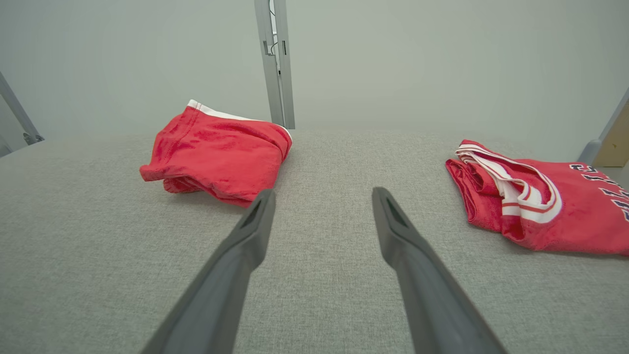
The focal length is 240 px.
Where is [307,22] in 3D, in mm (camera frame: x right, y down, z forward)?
(-16, -403, 632)

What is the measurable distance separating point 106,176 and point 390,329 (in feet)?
1.33

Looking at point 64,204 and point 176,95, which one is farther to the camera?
point 176,95

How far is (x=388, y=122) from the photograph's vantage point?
2.473ft

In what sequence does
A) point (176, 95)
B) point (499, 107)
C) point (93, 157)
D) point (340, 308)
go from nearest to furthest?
point (340, 308)
point (93, 157)
point (499, 107)
point (176, 95)

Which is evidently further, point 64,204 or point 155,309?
point 64,204

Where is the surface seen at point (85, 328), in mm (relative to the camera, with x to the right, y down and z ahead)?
(-178, 119, 179)

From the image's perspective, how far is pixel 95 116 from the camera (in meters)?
0.85

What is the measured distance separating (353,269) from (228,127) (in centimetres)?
23.3

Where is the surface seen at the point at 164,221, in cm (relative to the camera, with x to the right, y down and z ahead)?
(-16.1, 4.9, 26.0)

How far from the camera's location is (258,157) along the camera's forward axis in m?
0.28

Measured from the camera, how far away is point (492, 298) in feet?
0.62

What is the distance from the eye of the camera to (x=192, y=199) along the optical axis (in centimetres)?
28.7

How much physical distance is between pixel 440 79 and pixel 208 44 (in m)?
0.66

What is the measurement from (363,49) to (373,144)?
0.38 m

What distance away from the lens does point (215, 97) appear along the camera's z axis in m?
0.77

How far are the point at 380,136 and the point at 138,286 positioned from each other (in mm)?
401

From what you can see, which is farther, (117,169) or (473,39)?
(473,39)

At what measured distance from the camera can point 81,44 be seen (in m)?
0.71

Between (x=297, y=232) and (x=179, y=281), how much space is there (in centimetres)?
11.1

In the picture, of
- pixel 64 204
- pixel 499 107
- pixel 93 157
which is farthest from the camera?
pixel 499 107

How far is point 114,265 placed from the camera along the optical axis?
21.9 cm

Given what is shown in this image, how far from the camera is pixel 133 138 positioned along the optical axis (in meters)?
0.46
